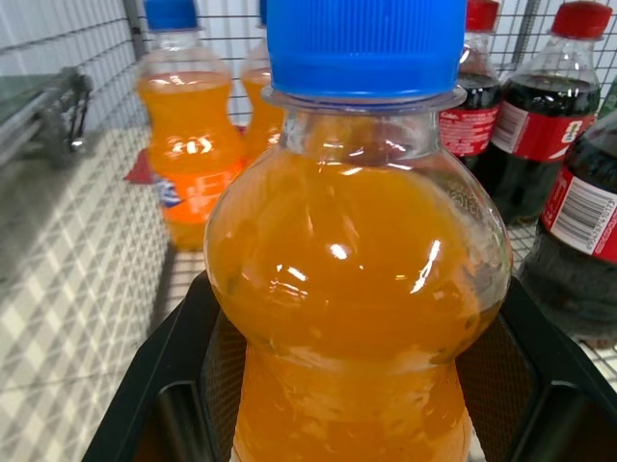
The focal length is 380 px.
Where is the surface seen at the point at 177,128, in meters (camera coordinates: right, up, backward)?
(-0.081, 0.065, -0.240)

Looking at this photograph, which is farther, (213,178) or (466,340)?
(213,178)

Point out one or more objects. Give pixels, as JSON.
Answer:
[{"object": "bottle", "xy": [357, 270]}]

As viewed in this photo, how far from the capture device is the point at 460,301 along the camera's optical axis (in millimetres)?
63

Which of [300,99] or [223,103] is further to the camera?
[223,103]

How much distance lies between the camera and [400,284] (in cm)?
6.0

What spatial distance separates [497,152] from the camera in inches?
10.99

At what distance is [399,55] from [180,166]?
21.4 centimetres

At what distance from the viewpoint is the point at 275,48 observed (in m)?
0.060

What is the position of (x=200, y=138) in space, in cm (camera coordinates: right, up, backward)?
(-6.8, 6.0, -24.3)

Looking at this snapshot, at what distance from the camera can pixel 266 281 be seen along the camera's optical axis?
0.062m

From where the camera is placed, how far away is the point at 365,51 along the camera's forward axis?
0.054m

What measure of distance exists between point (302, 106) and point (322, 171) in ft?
0.036

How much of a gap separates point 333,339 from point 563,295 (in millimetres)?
194

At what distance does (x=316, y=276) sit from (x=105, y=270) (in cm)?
25.9

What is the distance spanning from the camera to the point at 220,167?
252 millimetres

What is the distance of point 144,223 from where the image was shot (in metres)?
0.326

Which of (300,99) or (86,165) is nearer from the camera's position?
(300,99)
